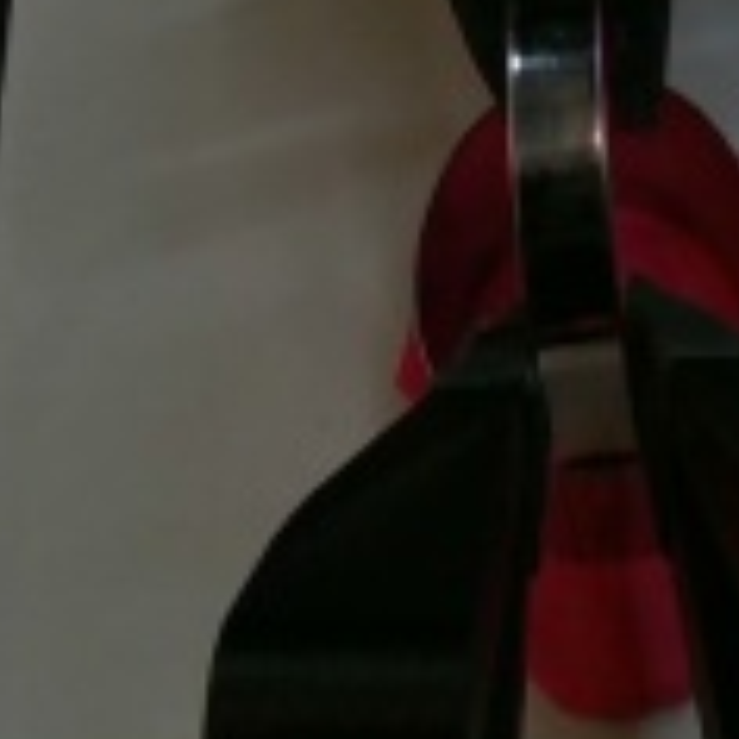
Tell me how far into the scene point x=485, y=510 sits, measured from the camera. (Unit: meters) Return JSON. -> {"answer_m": 0.089}
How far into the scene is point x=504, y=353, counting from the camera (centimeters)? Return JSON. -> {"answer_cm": 12.1}
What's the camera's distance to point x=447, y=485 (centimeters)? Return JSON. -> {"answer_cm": 9.4}
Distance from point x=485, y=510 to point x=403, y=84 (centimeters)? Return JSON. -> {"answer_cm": 15.3}
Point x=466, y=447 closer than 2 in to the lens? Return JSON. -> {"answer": false}
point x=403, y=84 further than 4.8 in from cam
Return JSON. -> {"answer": true}
